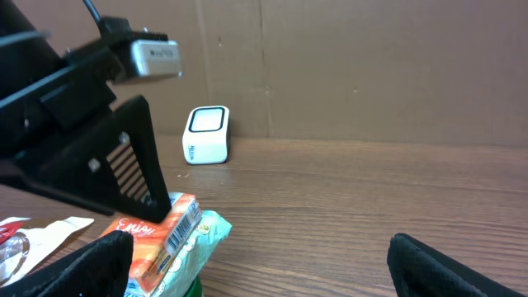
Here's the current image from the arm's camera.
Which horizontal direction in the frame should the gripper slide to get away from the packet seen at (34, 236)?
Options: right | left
right
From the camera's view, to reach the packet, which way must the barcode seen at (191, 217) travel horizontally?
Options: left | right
left
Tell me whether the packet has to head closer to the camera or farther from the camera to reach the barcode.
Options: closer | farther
closer
